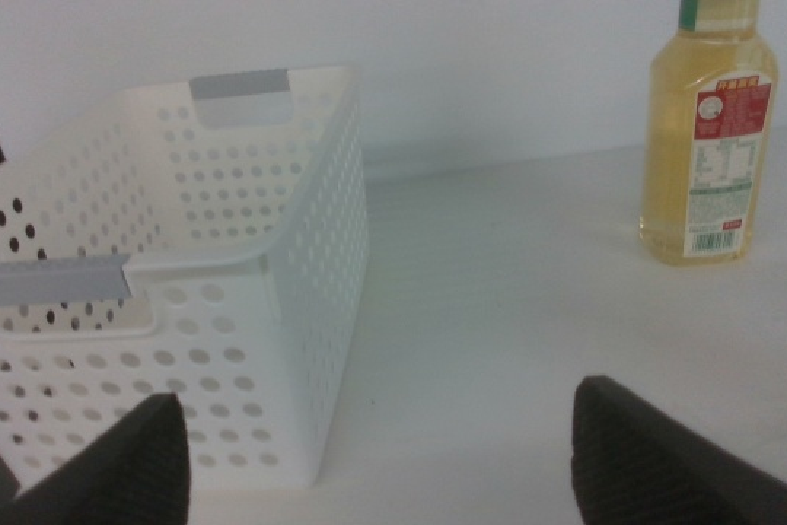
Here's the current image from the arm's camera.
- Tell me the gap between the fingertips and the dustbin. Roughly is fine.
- 144 mm
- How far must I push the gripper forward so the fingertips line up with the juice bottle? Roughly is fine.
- 286 mm
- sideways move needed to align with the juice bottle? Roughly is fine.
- Right: 198 mm
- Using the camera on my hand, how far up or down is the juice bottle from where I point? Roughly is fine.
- Up: 1 mm
